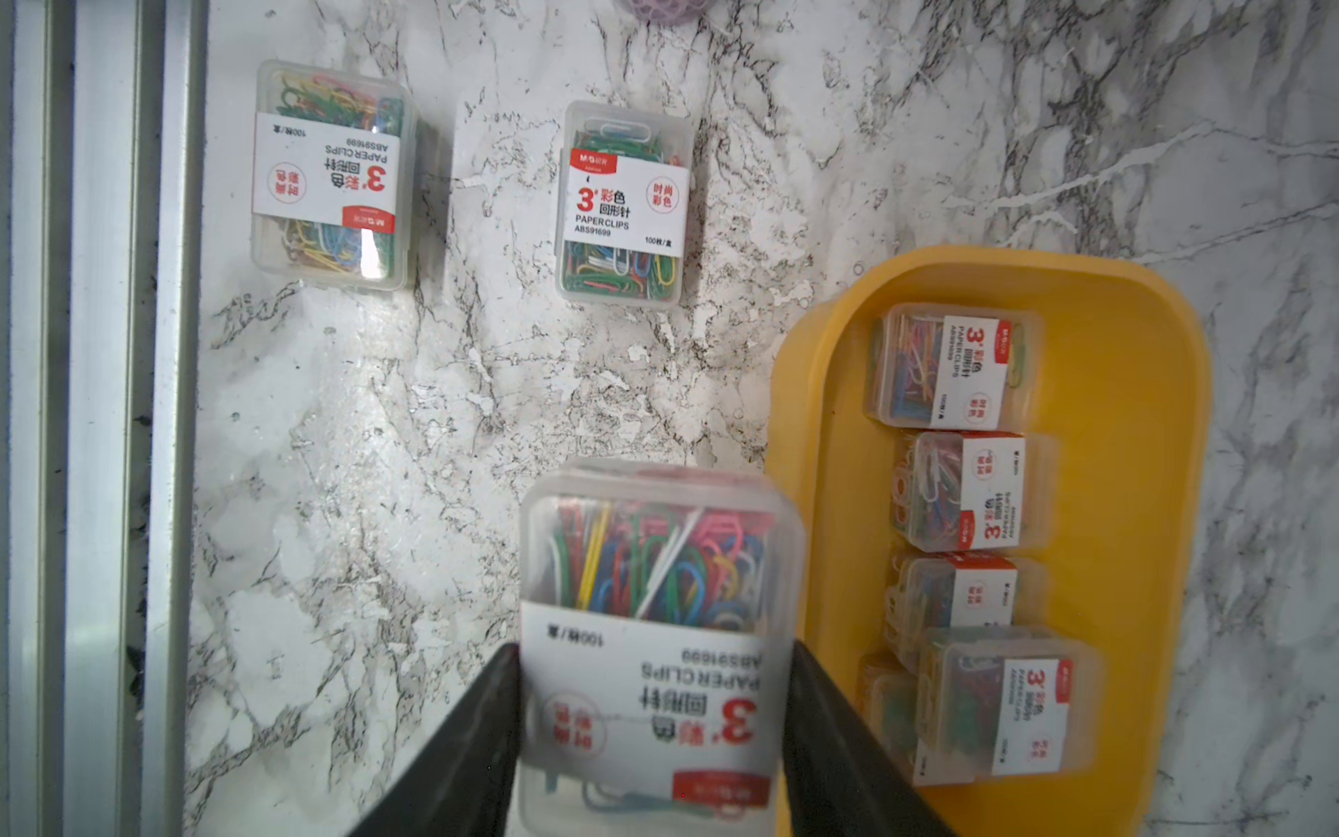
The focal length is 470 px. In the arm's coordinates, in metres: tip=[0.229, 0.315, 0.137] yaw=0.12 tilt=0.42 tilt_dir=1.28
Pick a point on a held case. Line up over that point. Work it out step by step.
Held case: pixel (651, 567)
Where the gripper would land: (655, 673)
Error right in the image: about -0.002 m
Error up in the image: about 0.025 m
Image right, in the arm's axes = (cos(yaw), sin(yaw)) = (cos(0.12), sin(0.12)) = (0.993, 0.120)
Image up, in the arm's axes = (-sin(yaw), cos(yaw)) = (-0.120, 0.993)
Move = error right * image right + error up * image up = -0.002 * (0.993, 0.120) + 0.025 * (-0.120, 0.993) = (-0.005, 0.025) m
New position = tip + move = (0.229, 0.315) + (-0.005, 0.025) = (0.224, 0.340) m
Length of the move = sqrt((-0.005)^2 + 0.025^2) = 0.025 m
Lined up before the move (within 0.02 m)? 0.025 >= 0.02, so no
